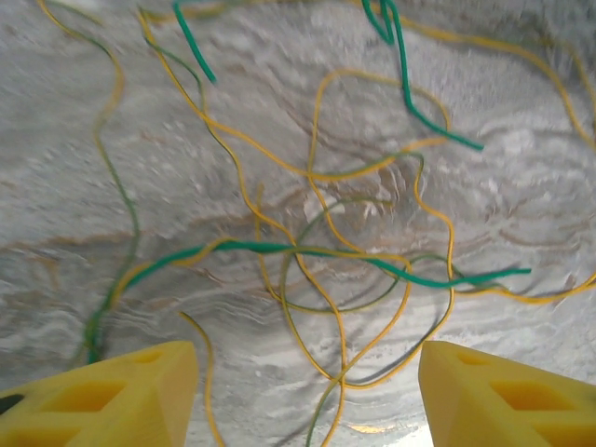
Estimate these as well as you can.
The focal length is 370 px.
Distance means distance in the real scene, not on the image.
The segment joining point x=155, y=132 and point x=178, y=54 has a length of 5 cm.
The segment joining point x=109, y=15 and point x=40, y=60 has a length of 4 cm.
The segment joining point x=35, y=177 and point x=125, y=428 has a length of 16 cm.
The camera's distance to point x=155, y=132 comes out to 19 cm.
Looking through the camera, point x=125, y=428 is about 6 cm away.
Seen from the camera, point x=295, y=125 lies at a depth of 20 cm.
